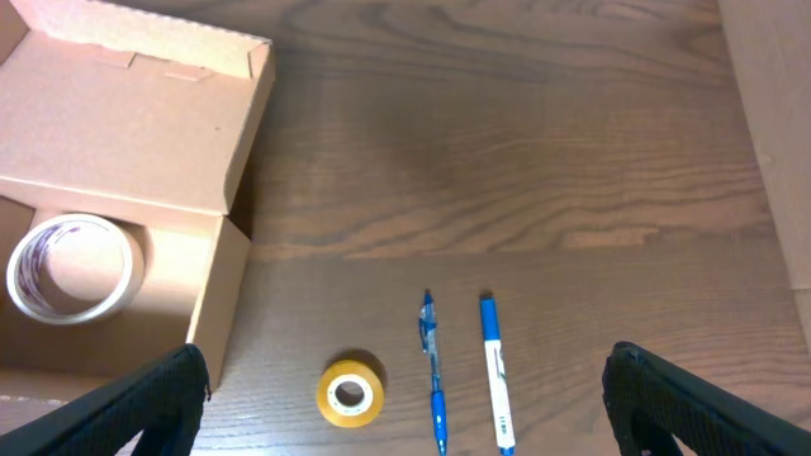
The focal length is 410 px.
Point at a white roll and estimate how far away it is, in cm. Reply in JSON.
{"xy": [63, 226], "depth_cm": 34.2}
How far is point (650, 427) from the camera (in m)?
0.08
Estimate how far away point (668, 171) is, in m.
0.47
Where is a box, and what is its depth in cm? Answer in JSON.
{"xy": [136, 86], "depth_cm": 32.0}
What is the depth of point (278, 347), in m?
0.37
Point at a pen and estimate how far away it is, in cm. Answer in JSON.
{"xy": [426, 312], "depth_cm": 38.8}
